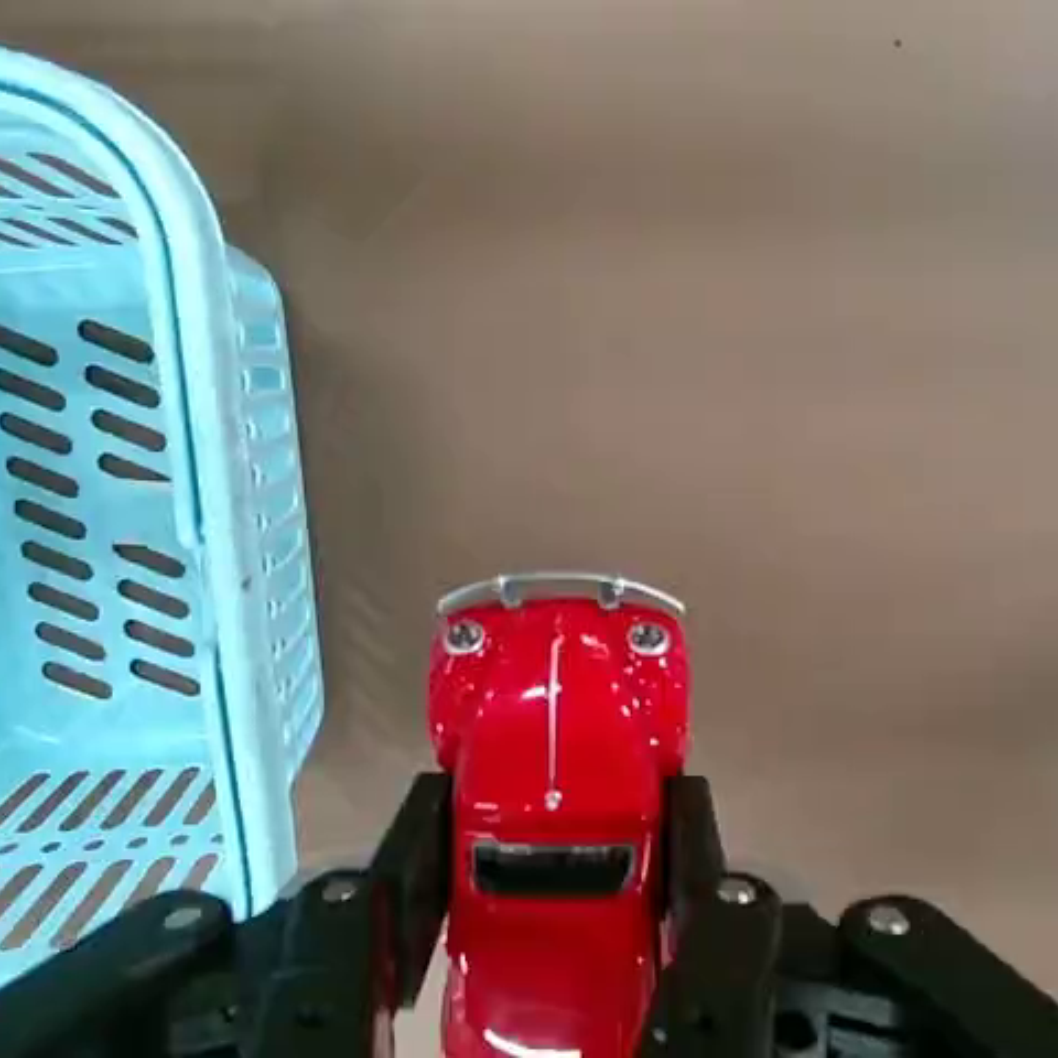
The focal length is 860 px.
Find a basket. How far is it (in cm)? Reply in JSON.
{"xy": [113, 671], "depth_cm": 45.1}
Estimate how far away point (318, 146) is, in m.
0.41
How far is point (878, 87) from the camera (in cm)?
41.0
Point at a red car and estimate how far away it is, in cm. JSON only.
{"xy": [558, 677], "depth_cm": 13.6}
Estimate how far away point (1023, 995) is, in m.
0.09
